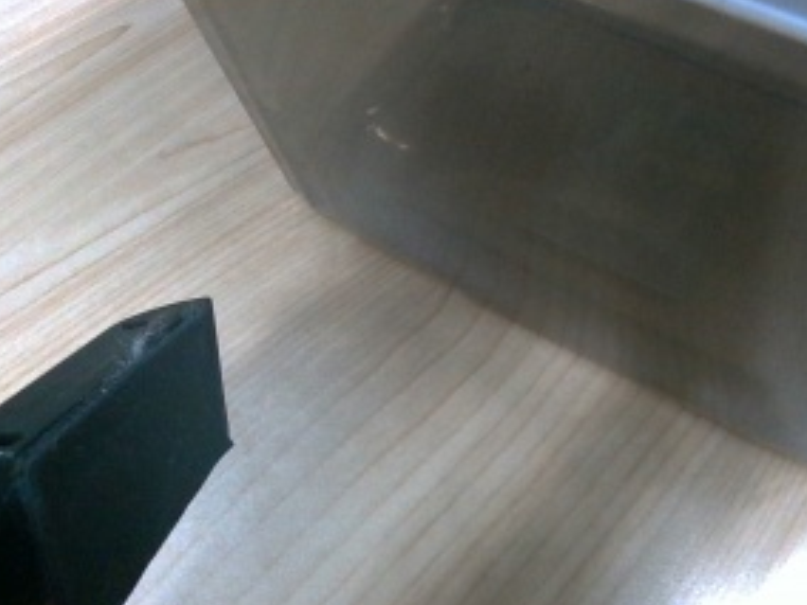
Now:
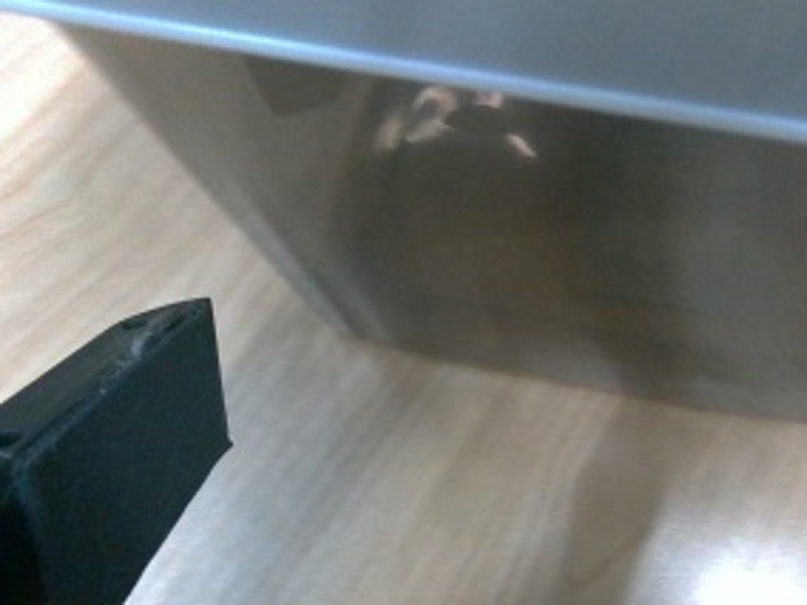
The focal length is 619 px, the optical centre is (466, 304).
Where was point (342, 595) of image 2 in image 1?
[671, 582]
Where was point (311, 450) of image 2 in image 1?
[634, 435]
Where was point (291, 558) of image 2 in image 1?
[619, 537]
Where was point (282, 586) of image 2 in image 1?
[612, 563]
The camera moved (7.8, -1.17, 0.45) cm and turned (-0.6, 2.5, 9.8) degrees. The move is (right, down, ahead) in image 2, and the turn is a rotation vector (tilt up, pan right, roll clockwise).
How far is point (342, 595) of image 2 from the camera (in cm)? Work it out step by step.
Same point in image 1: (671, 582)
Lens distortion: small
Corrected for the turn = (671, 582) rotated by (0.6, -2.5, -9.8) degrees = (683, 534)
Parallax in x = 683 - 342 = 341 px
Pixels from centre = 683 - 466 = 217 px
Depth = (focal length × move right - pixels from centre × move ahead) / parallax = (619 × 7.8 - 217 × 0.45) / 341 = (4828.2 - 97.65) / 341 = 4730.55 / 341 = 13.9 cm
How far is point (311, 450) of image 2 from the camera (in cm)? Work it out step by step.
Same point in image 1: (634, 435)
Lens distortion: small
Corrected for the turn = (634, 435) rotated by (0.6, -2.5, -9.8) degrees = (624, 399)
Parallax in x = 624 - 311 = 313 px
Pixels from centre = 624 - 466 = 158 px
Depth = (focal length × move right - pixels from centre × move ahead) / parallax = (619 × 7.8 - 158 × 0.45) / 313 = (4828.2 - 71.1) / 313 = 4757.1 / 313 = 15.2 cm
